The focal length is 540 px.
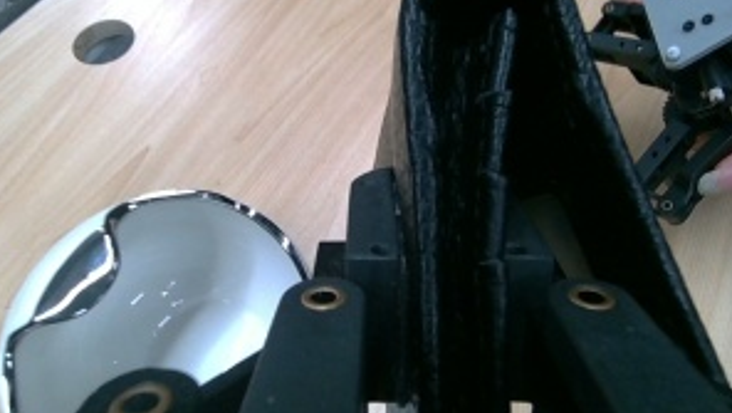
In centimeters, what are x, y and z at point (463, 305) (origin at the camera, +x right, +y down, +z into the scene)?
(1.5, 1.5, 8.0)

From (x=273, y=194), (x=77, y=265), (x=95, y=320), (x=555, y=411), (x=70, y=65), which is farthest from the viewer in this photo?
(x=70, y=65)

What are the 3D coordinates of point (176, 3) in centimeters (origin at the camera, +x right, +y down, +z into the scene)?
(-16.0, -17.1, 44.6)

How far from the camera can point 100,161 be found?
37.5 cm

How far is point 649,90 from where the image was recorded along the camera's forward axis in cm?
39.1

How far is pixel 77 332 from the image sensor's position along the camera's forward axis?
239 mm

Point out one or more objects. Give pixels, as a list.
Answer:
- wallet [458, 132]

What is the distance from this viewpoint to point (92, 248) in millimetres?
216

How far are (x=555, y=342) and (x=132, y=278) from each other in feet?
0.803

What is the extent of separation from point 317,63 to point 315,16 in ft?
0.172

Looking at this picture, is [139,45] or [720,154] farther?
[139,45]

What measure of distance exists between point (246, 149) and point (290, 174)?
0.039 m

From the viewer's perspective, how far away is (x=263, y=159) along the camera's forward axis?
1.223 ft

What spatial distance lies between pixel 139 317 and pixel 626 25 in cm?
32.2

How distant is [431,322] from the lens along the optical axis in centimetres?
7.7

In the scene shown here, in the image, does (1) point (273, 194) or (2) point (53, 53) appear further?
(2) point (53, 53)

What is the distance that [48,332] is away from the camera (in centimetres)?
21.1

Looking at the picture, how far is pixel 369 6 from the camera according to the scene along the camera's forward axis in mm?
441
